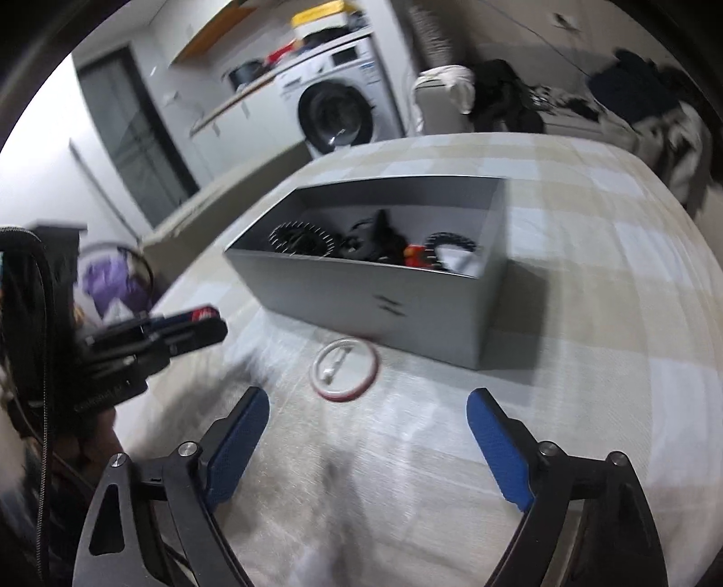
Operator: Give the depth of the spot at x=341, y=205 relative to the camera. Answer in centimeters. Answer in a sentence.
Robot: Seen from the camera, the spot at x=341, y=205 lies at a depth of 22.7 cm.
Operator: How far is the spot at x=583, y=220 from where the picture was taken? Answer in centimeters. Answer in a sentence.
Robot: The camera is separated from the spot at x=583, y=220 by 18.7 cm.
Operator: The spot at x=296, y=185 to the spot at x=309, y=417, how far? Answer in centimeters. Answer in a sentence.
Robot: The 3D distance between the spot at x=296, y=185 and the spot at x=309, y=417 comes to 44.2 cm.
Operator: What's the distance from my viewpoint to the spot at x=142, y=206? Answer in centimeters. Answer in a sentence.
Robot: Looking through the camera, the spot at x=142, y=206 is about 153.2 cm away.
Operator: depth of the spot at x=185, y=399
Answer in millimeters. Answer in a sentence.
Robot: In camera coordinates, the spot at x=185, y=399 has a depth of 189 mm.
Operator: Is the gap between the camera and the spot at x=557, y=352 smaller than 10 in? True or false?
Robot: True
